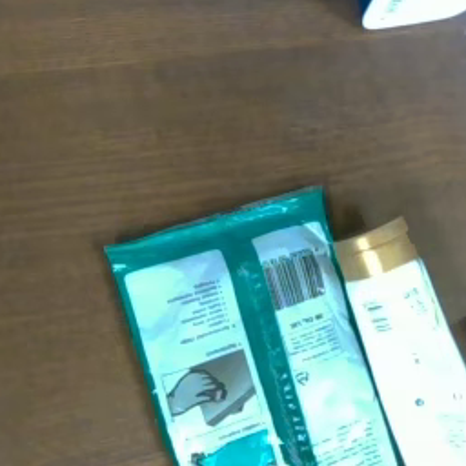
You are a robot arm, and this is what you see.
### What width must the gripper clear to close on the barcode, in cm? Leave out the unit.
3.5

